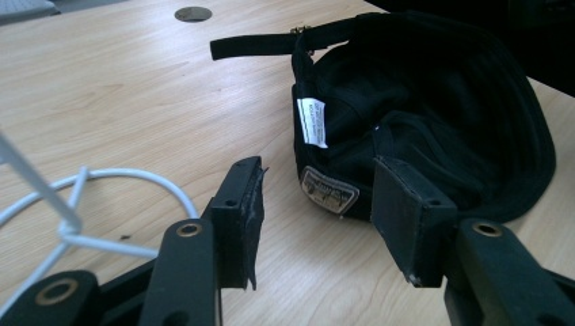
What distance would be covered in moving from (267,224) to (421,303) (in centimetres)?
10.5

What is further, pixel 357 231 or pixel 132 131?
pixel 132 131

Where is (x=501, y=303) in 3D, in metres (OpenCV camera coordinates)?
(0.035, 0.023, 0.049)

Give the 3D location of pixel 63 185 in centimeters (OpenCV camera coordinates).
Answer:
(-15.9, 1.6, 20.7)

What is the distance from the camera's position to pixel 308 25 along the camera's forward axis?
1.304ft

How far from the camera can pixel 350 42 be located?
0.834ft

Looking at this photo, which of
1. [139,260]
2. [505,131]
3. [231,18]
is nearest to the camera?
[139,260]

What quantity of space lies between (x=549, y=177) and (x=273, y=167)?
0.210 metres

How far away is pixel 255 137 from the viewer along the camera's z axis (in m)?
0.252

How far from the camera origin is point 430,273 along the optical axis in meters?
0.076

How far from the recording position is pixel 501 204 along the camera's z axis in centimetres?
21.2

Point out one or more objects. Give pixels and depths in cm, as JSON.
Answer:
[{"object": "white sewn label", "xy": [311, 122], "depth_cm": 17.0}]

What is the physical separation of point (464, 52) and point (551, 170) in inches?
4.43

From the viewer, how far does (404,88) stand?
25.7cm

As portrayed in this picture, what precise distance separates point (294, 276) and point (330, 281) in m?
0.022

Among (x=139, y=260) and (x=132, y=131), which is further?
(x=132, y=131)

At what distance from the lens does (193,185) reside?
0.217 metres

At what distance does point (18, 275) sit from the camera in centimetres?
16.9
